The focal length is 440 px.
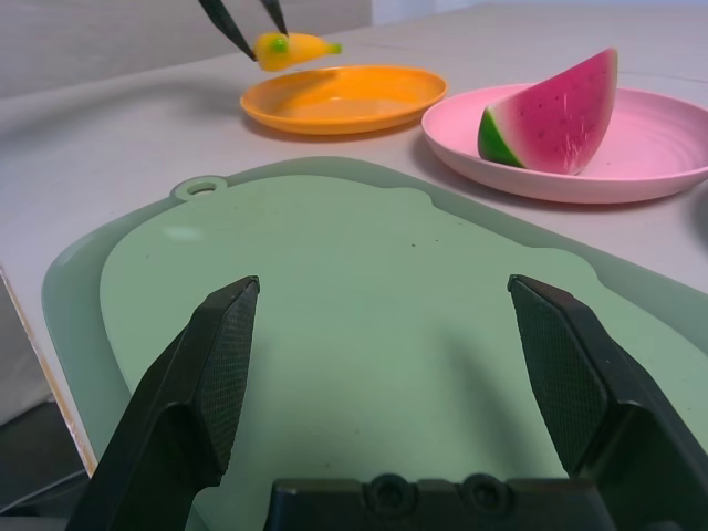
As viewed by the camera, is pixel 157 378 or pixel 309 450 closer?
pixel 157 378

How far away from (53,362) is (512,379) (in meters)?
0.17

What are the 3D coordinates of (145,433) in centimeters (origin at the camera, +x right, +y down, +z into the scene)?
(-3.4, 2.8, 7.2)

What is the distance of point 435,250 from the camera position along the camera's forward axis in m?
0.22

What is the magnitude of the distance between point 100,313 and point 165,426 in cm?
13.9

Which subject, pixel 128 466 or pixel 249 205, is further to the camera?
pixel 249 205

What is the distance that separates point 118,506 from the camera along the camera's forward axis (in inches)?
2.39

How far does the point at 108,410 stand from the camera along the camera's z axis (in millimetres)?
150

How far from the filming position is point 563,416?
93mm

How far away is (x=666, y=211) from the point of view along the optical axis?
0.783 ft

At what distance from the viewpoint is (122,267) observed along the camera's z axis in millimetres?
219

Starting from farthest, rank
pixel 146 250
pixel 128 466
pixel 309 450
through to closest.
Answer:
pixel 146 250 > pixel 309 450 > pixel 128 466

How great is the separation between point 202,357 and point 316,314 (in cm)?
9.7

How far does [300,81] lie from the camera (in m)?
0.46

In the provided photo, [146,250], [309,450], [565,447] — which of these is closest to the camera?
[565,447]

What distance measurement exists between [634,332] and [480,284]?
0.06 m

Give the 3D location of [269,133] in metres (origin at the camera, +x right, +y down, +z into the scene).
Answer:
(-0.069, -0.116, 0.382)

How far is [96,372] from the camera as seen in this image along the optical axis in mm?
164

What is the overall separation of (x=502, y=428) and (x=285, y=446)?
0.224 ft

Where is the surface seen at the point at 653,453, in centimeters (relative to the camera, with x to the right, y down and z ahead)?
(5.1, 3.1, 7.1)

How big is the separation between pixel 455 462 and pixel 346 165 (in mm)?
227

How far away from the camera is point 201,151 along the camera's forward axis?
36.0cm

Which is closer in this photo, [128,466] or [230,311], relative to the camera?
[128,466]
